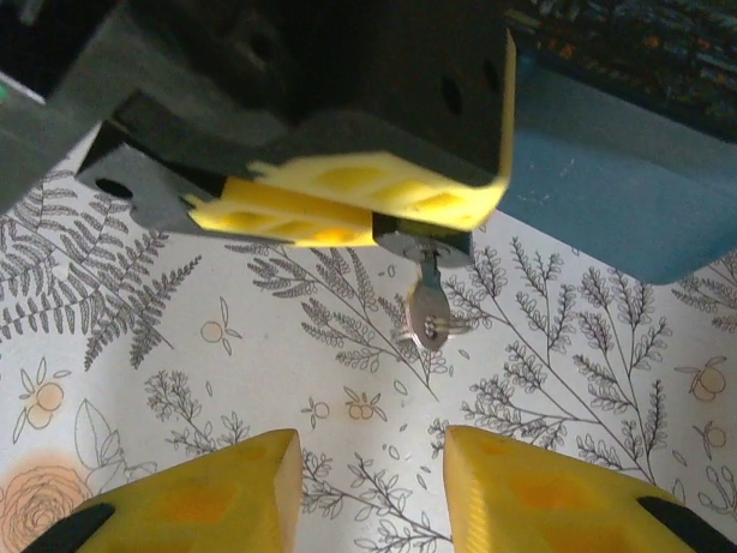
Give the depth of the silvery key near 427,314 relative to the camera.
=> 0.111 meters
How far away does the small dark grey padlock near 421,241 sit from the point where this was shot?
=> 0.103 meters
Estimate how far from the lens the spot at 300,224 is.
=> 0.097 meters
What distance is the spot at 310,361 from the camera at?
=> 0.180 meters
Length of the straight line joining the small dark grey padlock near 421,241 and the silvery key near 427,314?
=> 0.019 meters
